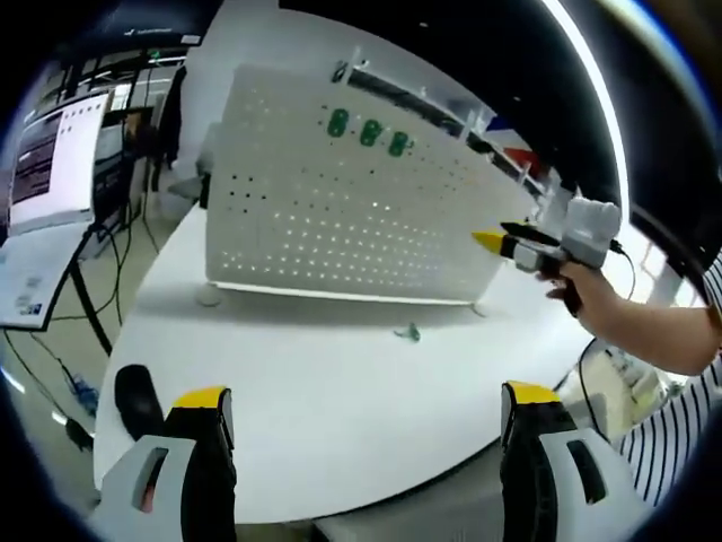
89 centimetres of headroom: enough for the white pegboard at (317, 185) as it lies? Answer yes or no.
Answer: yes
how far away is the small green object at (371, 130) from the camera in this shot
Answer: 31.7 centimetres
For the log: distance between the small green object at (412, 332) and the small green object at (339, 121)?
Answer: 40.7 centimetres
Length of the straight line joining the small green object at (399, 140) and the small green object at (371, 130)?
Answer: 5.1 centimetres
